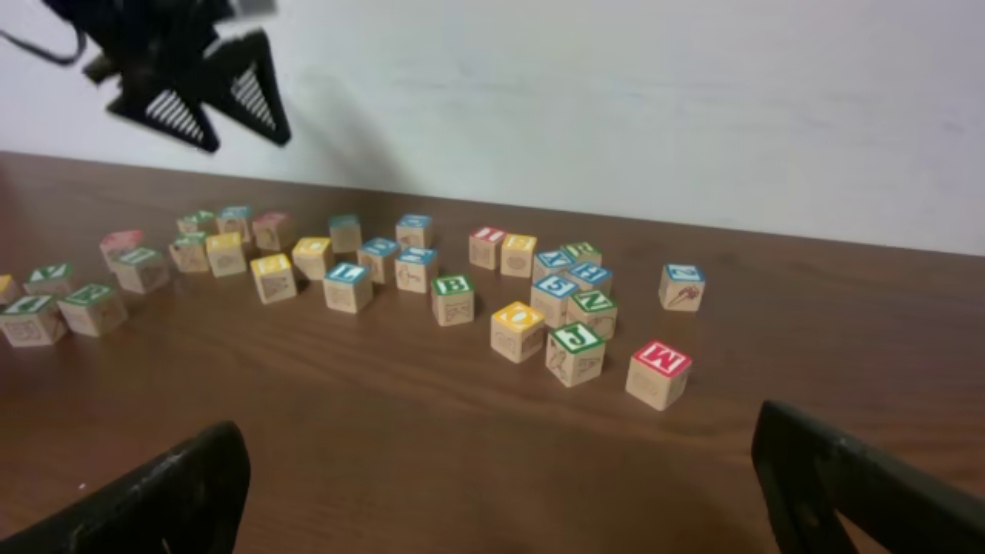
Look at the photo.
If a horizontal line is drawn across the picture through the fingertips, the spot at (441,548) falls below it.
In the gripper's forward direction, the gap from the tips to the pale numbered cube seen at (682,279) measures 12.4 inches.
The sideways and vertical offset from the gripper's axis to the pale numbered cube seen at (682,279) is 6.5 inches to the right and 4.3 inches down.
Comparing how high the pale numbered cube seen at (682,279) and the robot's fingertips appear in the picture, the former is higher.
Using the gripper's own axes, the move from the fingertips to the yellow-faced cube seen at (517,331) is 0.8 inches to the right, 4.6 inches down and 9.5 inches forward.
